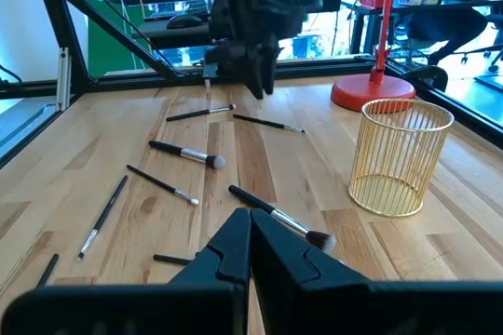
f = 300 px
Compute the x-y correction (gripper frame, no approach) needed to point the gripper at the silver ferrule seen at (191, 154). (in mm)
left 60 mm; down 80 mm
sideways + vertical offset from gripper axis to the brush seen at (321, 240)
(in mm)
right 79 mm; down 106 mm
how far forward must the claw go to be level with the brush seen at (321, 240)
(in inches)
5.6 in
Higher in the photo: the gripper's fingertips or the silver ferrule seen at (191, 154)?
the silver ferrule seen at (191, 154)
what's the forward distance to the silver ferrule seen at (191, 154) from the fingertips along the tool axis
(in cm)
32.4 cm
